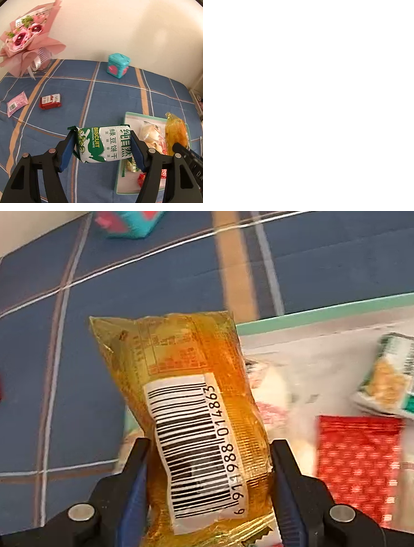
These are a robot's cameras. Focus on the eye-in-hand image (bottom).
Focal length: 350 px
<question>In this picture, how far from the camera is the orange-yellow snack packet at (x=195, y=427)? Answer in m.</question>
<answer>0.104 m.</answer>
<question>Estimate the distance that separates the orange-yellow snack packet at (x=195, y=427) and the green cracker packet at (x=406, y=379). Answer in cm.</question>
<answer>16.8 cm.</answer>
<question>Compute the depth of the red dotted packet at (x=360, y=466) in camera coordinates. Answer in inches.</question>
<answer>8.0 in.</answer>
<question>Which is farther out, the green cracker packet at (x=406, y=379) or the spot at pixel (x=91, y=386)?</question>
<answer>The spot at pixel (x=91, y=386).</answer>
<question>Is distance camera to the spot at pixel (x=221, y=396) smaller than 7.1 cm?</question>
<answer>No.</answer>
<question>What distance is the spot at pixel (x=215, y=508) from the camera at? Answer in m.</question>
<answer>0.099 m.</answer>
